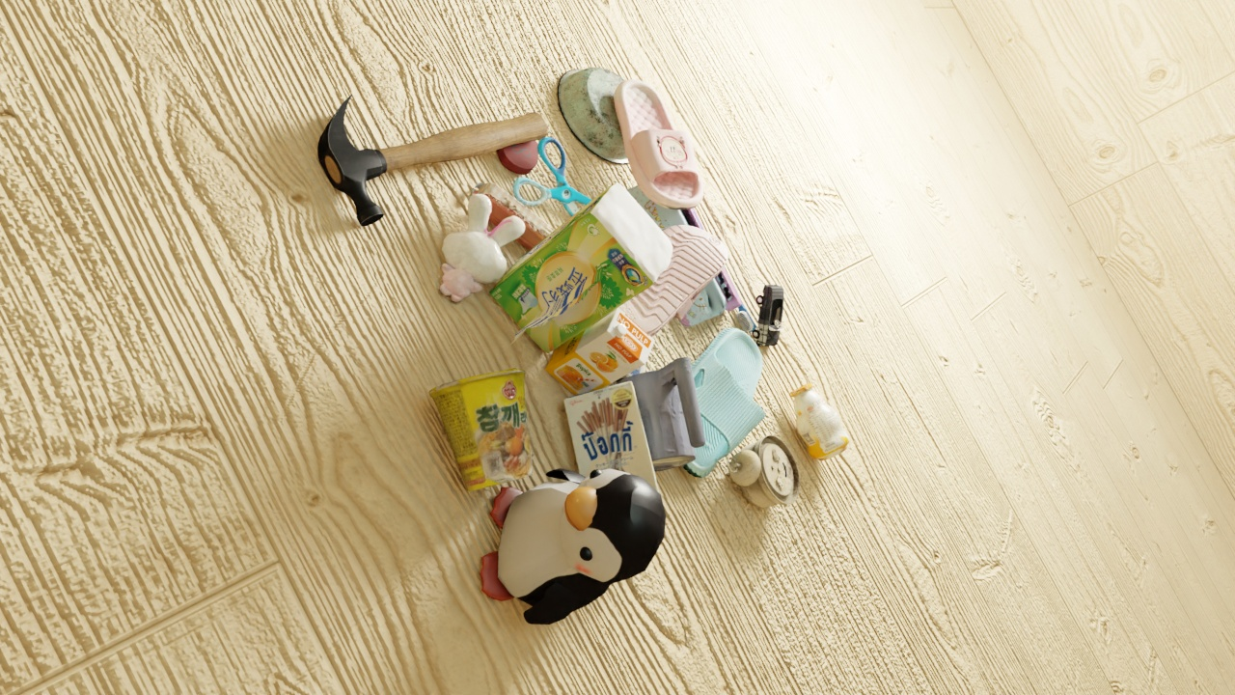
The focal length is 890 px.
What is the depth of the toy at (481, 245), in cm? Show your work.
Opposite edges: (507, 217), (455, 302)
Real size: about 11.2 cm
Size in the image = sqrt((507 - 455)^2 + (302 - 217)^2) = 100 px
Depth = focal length * real size / size in the image = 890 * 11.2 / 100 = 99.7 cm
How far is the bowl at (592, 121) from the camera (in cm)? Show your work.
Opposite edges: (599, 67), (600, 157)
Real size: about 12.9 cm
Size in the image = sqrt((600 - 599)^2 + (157 - 67)^2) = 90 px
Depth = focal length * real size / size in the image = 890 * 12.9 / 90 = 127.6 cm
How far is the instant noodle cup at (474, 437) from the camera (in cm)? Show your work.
Opposite edges: (475, 375), (503, 483)
Real size: about 11.1 cm
Size in the image = sqrt((503 - 475)^2 + (483 - 375)^2) = 112 px
Depth = focal length * real size / size in the image = 890 * 11.1 / 112 = 88.2 cm
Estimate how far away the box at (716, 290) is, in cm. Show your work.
Opposite edges: (635, 186), (689, 326)
Real size: about 21.2 cm
Size in the image = sqrt((689 - 635)^2 + (326 - 186)^2) = 150 px
Depth = focal length * real size / size in the image = 890 * 21.2 / 150 = 125.8 cm
